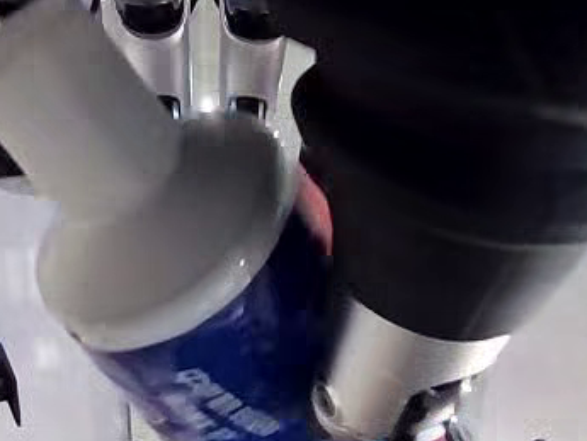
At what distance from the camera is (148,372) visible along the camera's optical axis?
8.7 cm

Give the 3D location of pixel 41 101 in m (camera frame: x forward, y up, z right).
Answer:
(0.074, 0.018, -0.037)

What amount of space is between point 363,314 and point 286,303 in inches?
0.60

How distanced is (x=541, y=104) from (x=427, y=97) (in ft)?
0.035

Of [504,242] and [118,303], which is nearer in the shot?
[504,242]

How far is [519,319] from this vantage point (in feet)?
0.234

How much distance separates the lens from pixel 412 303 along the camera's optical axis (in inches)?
2.82

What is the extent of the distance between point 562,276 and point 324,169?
0.104 ft

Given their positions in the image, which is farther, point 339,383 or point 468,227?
point 339,383

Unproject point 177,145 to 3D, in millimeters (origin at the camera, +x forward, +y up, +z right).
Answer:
(86, 13, -20)

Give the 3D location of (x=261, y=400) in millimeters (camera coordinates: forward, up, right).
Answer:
(98, -35, -6)

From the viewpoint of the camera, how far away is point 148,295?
0.082m

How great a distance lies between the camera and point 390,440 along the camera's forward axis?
9.9cm

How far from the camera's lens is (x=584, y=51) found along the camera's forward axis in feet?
0.156

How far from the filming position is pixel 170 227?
81 mm

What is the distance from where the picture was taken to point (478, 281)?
6.5 cm

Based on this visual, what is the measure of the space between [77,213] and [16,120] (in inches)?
0.67

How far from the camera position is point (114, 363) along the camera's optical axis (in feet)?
0.285

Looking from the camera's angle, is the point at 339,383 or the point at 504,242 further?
the point at 339,383

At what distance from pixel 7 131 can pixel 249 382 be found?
5.9 centimetres
